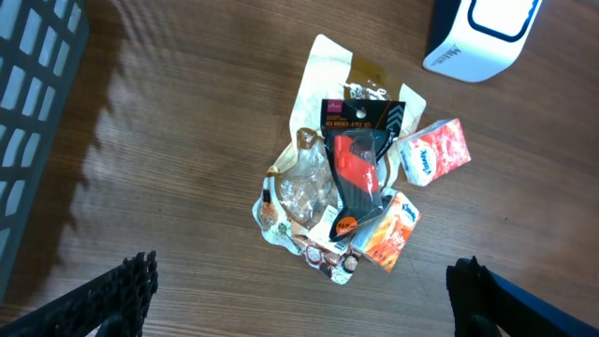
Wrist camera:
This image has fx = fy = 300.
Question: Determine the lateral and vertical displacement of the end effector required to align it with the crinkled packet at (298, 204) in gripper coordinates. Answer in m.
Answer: 0.002 m to the left; 0.086 m down.

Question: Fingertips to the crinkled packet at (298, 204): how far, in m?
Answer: 0.196 m.

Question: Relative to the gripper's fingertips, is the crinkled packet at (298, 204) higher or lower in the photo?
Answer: Higher.

